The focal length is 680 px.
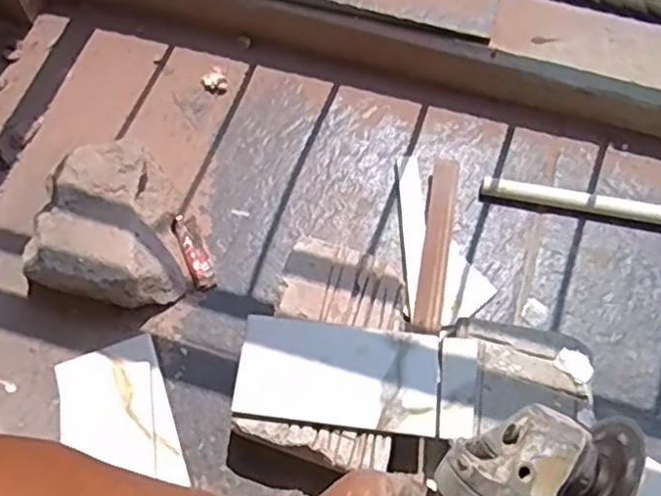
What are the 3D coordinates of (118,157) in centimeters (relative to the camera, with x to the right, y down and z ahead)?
(-22.2, -9.6, 70.7)

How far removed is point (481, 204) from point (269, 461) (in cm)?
36.2

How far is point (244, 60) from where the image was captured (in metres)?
0.855

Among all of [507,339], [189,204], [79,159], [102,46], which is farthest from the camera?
[102,46]

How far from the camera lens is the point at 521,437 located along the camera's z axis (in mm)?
438

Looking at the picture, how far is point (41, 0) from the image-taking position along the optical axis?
2.809ft

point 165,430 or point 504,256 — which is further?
point 504,256

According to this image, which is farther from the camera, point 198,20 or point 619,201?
point 198,20

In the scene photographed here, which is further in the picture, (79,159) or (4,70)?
(4,70)

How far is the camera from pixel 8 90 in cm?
83.6

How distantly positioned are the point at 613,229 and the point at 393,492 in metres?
0.446

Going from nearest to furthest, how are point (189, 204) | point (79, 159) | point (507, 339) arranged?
1. point (507, 339)
2. point (79, 159)
3. point (189, 204)

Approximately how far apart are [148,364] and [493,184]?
0.421 metres

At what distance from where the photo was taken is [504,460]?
0.432m

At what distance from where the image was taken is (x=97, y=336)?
28.56 inches

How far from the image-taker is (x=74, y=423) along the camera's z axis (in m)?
0.674

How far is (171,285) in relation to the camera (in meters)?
0.722

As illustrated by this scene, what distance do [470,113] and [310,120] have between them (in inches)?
7.60

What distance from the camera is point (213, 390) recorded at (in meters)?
0.709

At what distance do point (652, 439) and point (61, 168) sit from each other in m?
0.661

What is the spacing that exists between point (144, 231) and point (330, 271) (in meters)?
0.203

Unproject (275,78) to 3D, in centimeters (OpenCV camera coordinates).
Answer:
(-6.9, -21.0, 83.7)

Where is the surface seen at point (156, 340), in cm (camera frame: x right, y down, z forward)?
(-18.4, 9.9, 71.8)
